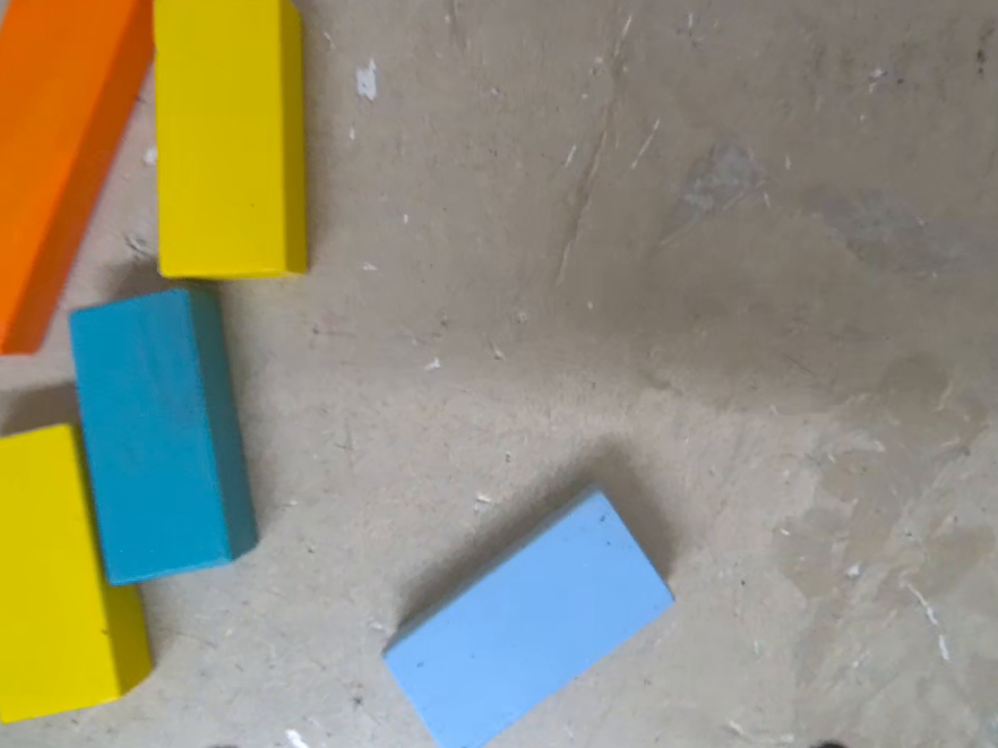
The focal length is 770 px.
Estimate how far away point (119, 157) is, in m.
0.19
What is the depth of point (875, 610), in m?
0.18
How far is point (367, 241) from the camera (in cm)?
18.4
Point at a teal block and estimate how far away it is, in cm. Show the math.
Pixel: (161, 431)
Opposite edges: (84, 447), (238, 421)
Size in pixels = sqrt((238 - 84)**2 + (447 - 421)**2) = 156 px
True size ~ 3.4 cm
Distance = focal length * true size / size in pixels = 770 * 3.4 / 156 = 16.8 cm
